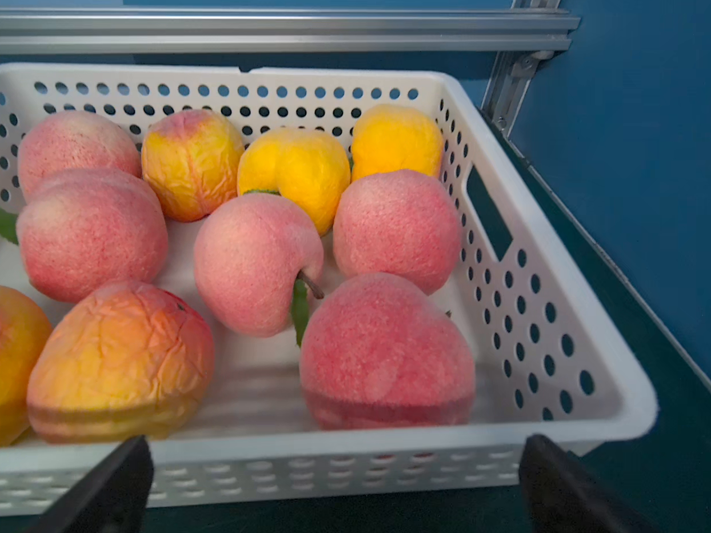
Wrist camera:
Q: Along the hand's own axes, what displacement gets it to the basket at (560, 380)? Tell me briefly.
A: Move 9.3 centimeters right, 2.9 centimeters down and 5.6 centimeters forward.
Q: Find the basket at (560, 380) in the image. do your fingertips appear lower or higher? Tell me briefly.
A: The fingertips are lower in the image.
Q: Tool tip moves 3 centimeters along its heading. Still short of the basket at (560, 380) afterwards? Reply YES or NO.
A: YES
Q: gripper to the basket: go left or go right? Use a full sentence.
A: Compared with the jaws, the basket is off to the right.
